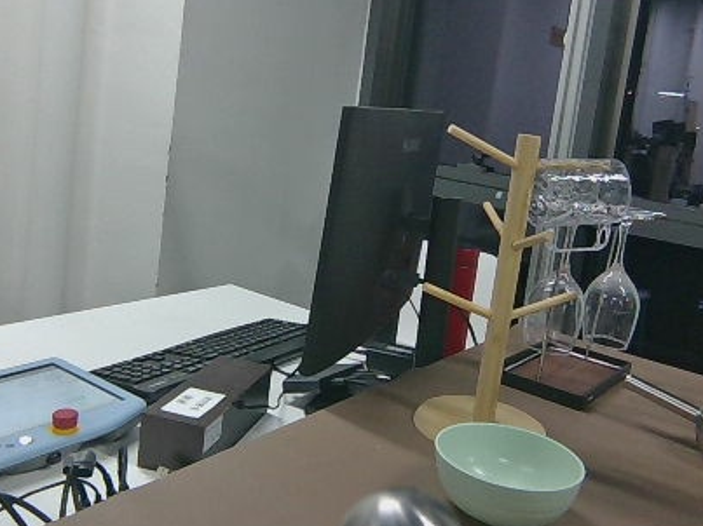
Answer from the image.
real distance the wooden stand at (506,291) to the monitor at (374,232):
9.3 inches
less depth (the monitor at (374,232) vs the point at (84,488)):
the point at (84,488)
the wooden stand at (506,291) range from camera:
34.8 inches
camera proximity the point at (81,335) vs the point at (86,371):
the point at (86,371)
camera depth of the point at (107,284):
100.0 inches
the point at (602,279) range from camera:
46.0 inches
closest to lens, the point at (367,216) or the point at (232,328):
the point at (367,216)
